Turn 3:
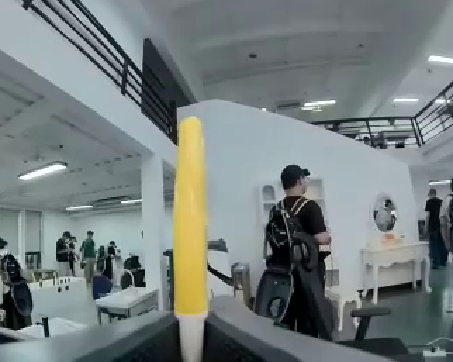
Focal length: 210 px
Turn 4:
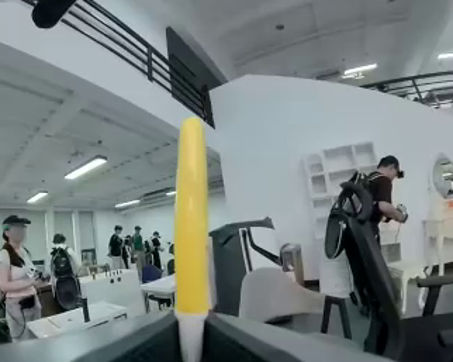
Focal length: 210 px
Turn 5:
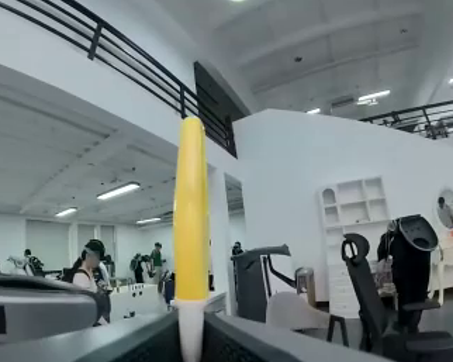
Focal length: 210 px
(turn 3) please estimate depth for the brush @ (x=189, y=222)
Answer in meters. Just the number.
0.09
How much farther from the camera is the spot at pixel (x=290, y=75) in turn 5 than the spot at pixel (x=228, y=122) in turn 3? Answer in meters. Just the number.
2.71
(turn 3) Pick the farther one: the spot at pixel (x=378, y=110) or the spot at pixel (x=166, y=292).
spot at pixel (x=378, y=110)
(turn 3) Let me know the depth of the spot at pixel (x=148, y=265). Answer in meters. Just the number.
2.51
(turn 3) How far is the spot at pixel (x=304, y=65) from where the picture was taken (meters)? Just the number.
6.13
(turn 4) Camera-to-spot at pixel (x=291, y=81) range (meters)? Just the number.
3.34
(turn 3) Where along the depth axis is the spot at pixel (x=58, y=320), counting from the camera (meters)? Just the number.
1.20
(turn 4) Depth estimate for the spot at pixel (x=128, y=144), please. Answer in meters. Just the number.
3.26
